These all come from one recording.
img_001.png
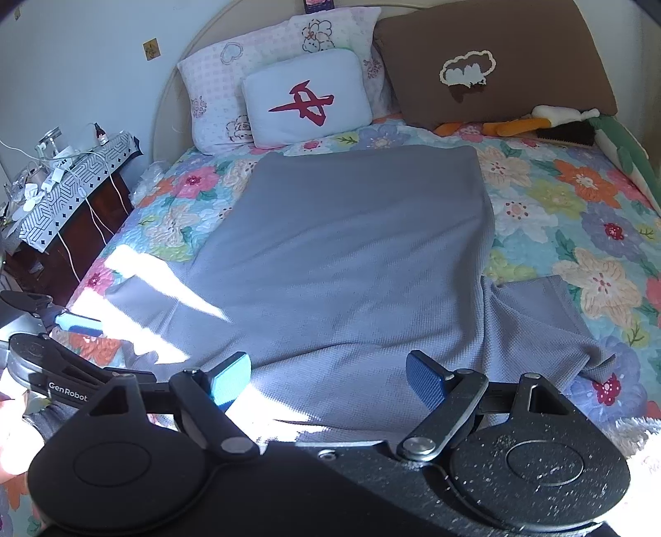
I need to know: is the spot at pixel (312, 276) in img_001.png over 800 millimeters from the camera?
no
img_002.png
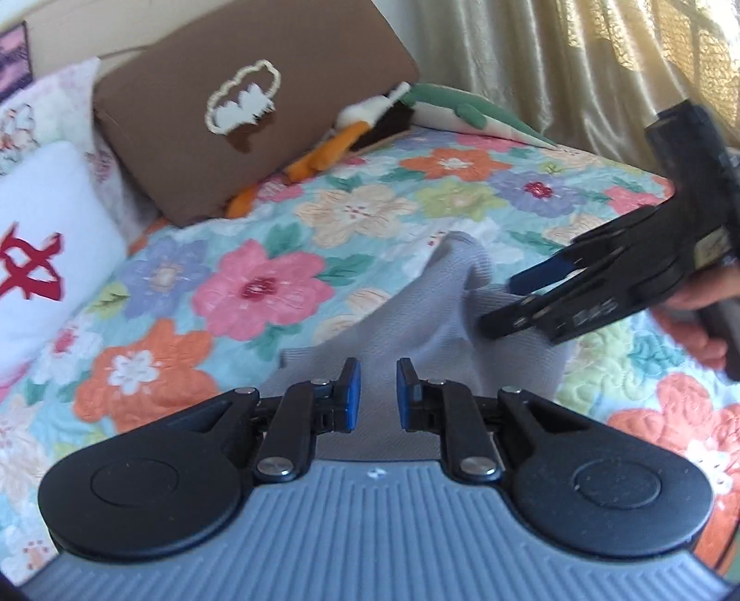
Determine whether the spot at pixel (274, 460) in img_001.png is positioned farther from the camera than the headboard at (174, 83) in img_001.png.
no
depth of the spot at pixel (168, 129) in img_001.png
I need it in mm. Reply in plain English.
About 1007 millimeters.
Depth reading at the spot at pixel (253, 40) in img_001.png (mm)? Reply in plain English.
667 millimeters from the camera.
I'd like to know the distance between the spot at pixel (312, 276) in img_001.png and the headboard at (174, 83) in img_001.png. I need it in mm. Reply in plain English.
I get 991 millimeters.
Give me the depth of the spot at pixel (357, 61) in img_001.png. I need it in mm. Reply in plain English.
Close to 644 millimeters.
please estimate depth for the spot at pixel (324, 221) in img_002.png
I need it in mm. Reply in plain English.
Depth: 479 millimeters.
